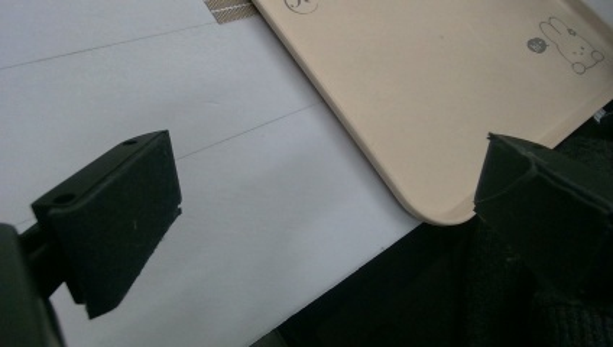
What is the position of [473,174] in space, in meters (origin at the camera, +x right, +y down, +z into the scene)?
(0.122, 0.000, 0.230)

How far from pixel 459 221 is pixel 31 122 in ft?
0.83

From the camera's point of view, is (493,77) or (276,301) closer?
(276,301)

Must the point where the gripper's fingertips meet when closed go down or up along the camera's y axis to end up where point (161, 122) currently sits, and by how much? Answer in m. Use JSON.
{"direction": "up", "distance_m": 0.026}

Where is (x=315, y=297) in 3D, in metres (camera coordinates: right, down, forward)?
(0.005, 0.066, 0.168)

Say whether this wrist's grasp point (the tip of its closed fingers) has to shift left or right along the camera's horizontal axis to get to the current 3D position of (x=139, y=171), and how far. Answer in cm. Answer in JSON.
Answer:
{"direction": "left", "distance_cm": 4.3}

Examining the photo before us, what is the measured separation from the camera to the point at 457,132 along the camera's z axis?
24.3 centimetres

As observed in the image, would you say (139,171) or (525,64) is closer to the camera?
(139,171)

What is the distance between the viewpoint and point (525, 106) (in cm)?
27.8

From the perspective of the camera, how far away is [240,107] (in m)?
0.21

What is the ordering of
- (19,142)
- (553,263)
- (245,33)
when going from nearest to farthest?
1. (553,263)
2. (19,142)
3. (245,33)

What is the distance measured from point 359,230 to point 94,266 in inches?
5.92

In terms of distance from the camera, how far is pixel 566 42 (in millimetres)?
342

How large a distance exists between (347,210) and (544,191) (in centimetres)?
13.2

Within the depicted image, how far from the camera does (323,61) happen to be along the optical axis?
9.37 inches

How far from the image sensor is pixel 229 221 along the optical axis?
6.78 inches

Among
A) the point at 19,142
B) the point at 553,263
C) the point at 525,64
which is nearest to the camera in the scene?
the point at 553,263

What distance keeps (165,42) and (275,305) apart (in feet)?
0.60

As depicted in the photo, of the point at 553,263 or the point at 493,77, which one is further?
the point at 493,77

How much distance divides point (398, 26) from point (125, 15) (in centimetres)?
21.7

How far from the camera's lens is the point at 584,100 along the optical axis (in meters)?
0.31

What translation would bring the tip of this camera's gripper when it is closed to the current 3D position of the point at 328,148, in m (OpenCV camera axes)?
(0.010, -0.013, 0.103)

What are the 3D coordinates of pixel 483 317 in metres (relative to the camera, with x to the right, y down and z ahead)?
(0.127, 0.103, 0.223)

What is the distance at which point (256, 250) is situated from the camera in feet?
0.56

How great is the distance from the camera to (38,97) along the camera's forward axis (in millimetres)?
172

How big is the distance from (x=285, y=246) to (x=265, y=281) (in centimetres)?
2.1

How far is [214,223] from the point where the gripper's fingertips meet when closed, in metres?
0.09
